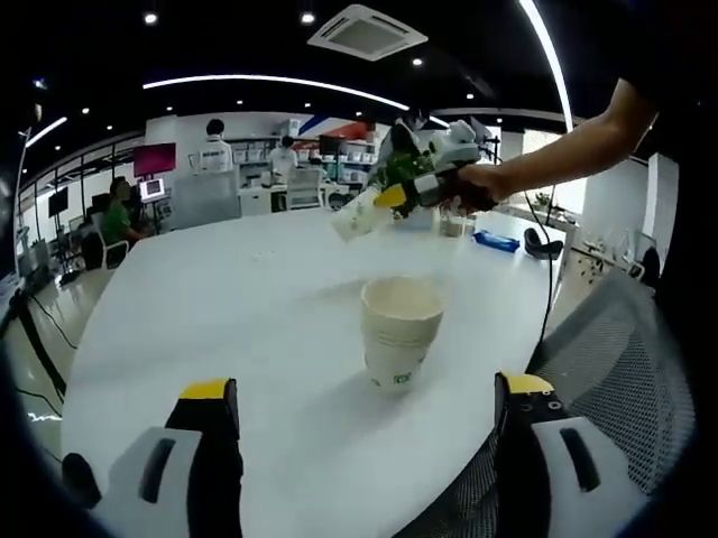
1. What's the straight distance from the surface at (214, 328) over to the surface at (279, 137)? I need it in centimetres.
568.6 centimeters
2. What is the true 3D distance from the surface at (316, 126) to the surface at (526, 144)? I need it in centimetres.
527.5 centimeters
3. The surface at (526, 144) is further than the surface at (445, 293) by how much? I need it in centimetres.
363.3 centimeters
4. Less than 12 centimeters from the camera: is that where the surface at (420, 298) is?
no
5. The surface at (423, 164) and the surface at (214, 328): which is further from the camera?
the surface at (423, 164)
